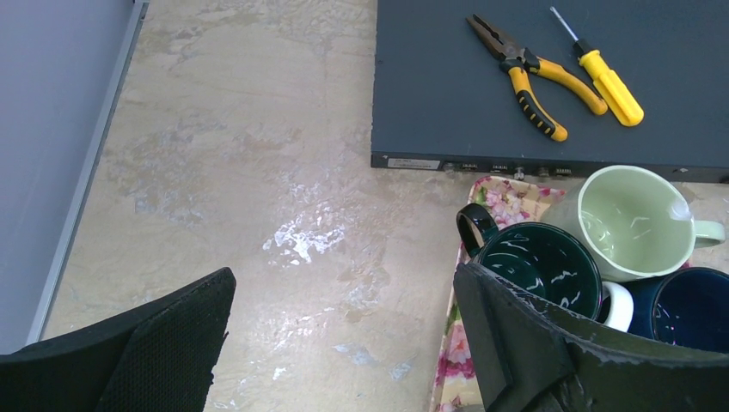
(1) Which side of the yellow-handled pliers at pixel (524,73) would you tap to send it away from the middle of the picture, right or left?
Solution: left
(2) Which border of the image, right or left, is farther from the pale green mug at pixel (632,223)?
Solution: left
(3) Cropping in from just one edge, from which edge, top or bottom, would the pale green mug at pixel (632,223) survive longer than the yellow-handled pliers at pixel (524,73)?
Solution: top
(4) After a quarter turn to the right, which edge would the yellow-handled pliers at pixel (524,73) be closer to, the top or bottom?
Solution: bottom
